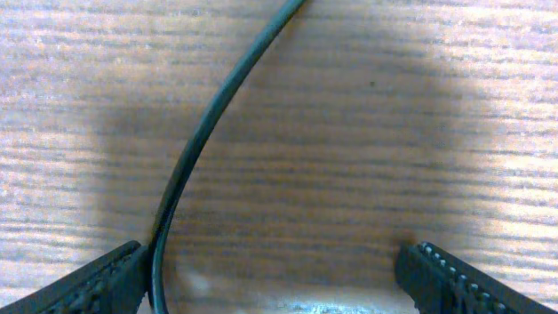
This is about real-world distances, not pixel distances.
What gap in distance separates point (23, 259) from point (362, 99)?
0.129 meters

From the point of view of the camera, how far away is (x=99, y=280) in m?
0.069

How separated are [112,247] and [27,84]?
0.064 metres

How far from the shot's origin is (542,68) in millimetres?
97

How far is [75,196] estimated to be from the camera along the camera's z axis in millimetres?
99

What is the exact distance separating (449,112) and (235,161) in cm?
7.5

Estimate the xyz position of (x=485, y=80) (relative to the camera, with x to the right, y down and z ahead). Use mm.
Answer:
(71, -26, 97)

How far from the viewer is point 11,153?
10.0 cm

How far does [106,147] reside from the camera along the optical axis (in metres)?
0.099

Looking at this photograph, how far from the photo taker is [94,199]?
0.099 m

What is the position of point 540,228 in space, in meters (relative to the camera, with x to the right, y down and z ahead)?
(0.089, 0.024, 0.097)

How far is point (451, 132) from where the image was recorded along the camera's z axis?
3.84 inches

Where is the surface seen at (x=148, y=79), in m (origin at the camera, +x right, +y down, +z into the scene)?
(-0.045, -0.027, 0.099)

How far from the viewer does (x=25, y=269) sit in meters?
0.099

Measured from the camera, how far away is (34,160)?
100 mm

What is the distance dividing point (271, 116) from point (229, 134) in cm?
1.5

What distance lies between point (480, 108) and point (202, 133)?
0.095m

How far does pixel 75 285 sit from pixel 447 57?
126mm
